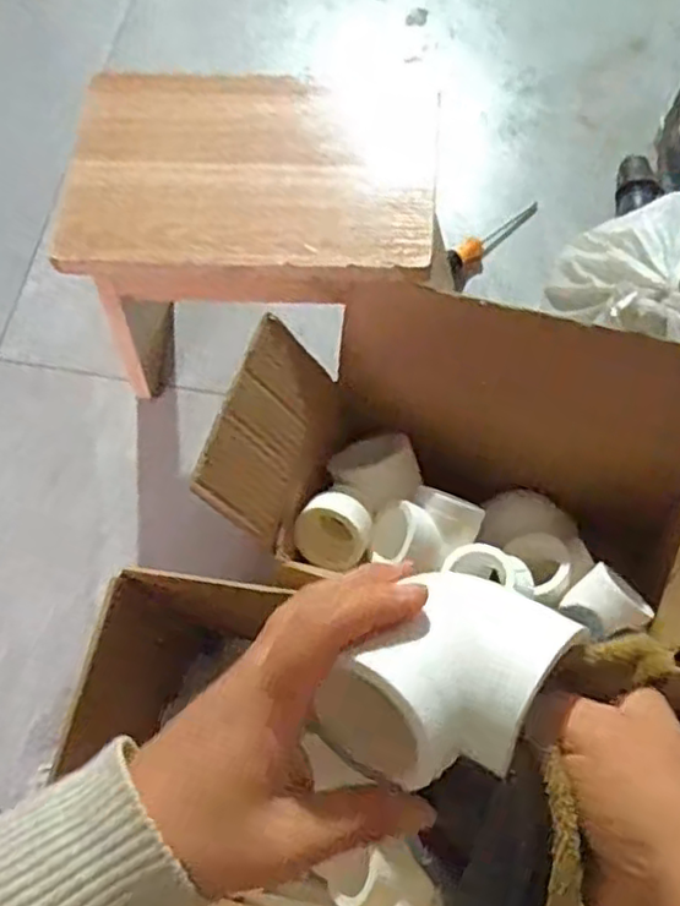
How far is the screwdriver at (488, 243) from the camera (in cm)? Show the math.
Edge pixels: (448, 263), (537, 209)
Real span across the view ≈ 12.1 cm
Span in pixels = √((537 − 448)² + (263 − 209)²) = 104 px
Focal length ≈ 800 px
Depth = focal length × real span ÷ span in pixels = 800 × 12.1 ÷ 104 = 93.1 cm
